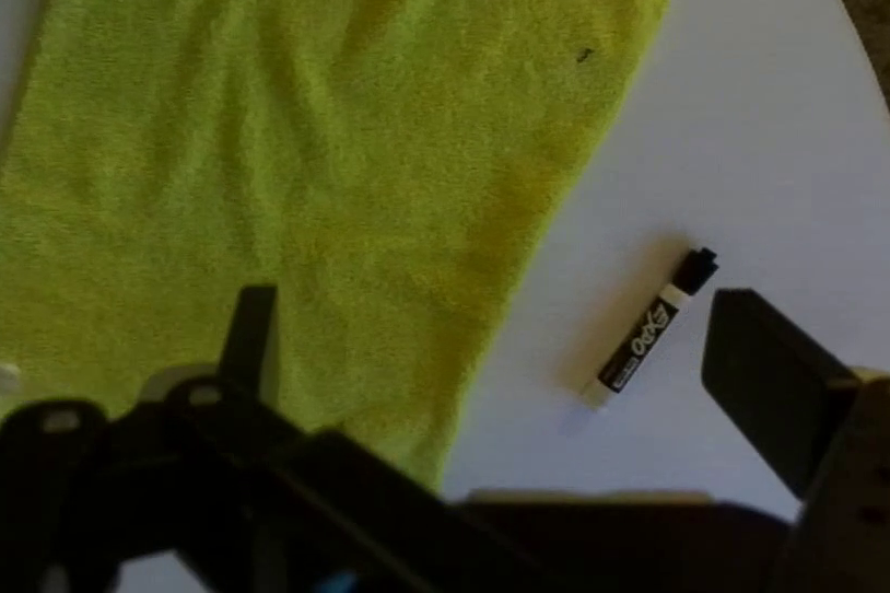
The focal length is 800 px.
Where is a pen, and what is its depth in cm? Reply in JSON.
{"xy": [640, 341], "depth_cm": 49.3}
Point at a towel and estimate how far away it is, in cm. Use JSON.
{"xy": [317, 124], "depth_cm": 43.5}
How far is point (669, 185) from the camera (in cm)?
46.7
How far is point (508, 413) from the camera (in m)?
0.512
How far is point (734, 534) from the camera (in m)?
0.090
